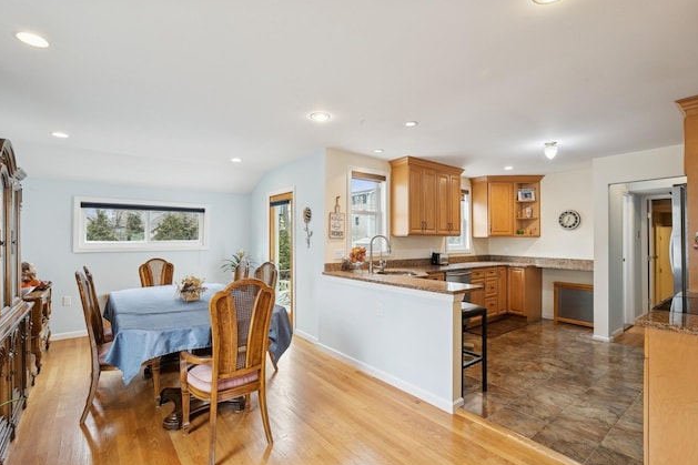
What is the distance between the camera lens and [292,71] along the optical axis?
217cm

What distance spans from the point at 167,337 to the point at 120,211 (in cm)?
358

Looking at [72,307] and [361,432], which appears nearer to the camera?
[361,432]

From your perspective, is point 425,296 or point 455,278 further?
point 455,278

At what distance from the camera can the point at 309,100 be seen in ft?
8.61

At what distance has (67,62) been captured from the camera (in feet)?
6.70

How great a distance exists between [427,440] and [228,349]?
1.41 m

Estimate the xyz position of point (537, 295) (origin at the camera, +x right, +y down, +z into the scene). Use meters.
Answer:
(3.05, 1.02, 5.58)

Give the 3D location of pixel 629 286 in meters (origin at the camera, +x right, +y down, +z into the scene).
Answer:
(3.85, 0.75, 4.72)

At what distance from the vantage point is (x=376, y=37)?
1793mm

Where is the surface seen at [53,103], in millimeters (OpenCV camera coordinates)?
(-2266, -988, 2653)

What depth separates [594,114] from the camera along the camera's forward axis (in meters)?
2.90

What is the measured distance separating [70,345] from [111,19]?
4.11m

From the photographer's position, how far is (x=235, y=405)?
266 centimetres

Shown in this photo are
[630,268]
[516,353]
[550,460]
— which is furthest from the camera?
[630,268]

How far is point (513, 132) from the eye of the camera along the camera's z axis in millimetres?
3409

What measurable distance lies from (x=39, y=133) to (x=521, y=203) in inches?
256

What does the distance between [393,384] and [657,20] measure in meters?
2.95

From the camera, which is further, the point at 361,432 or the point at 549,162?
the point at 549,162

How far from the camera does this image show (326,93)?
2.50m

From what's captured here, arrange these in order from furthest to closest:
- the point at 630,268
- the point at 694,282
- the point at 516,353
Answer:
the point at 630,268 > the point at 516,353 > the point at 694,282

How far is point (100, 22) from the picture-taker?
1.68 meters

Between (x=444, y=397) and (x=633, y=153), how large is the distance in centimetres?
376
